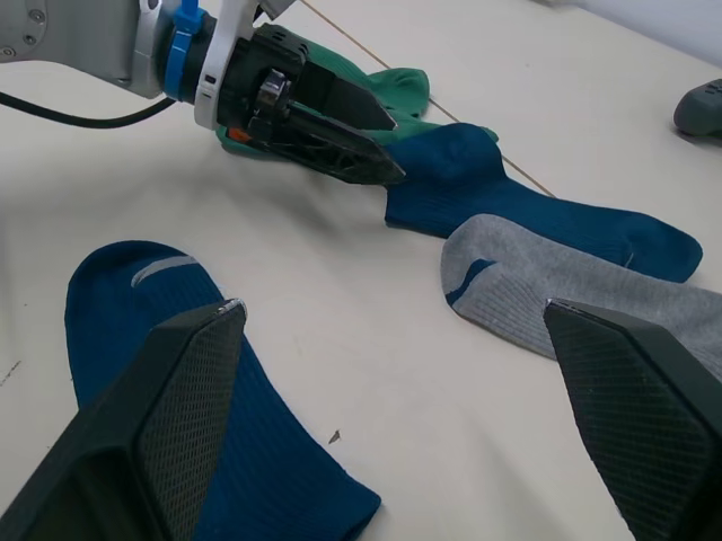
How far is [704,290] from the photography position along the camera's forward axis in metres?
0.242

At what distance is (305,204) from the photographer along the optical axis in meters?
0.289

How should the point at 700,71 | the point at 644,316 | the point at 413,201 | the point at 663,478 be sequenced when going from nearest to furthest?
the point at 663,478, the point at 644,316, the point at 413,201, the point at 700,71

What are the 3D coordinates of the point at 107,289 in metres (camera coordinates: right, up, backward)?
(-0.129, -0.011, -0.223)

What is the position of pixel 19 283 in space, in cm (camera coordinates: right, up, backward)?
(-18.1, -0.9, -23.1)

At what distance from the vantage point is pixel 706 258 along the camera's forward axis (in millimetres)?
279

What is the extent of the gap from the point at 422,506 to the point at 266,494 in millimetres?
61

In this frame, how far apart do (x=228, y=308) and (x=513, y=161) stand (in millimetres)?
298

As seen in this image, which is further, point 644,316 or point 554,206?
point 554,206

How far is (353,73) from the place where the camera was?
15.12 inches

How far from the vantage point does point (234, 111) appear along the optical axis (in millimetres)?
230

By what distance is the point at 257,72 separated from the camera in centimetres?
22.3

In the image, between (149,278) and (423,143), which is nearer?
(149,278)

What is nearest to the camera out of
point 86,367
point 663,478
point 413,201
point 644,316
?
point 663,478

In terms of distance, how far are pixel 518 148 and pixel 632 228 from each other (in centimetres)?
11.6

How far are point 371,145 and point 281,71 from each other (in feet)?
0.195

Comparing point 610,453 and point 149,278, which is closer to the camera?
point 610,453

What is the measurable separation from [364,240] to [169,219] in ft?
0.396

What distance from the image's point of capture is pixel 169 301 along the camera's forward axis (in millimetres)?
219

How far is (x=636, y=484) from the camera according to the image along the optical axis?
0.070 m

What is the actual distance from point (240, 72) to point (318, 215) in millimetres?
96

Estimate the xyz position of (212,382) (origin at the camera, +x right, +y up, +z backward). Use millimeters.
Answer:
(-28, -22, -83)

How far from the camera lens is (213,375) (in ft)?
0.273
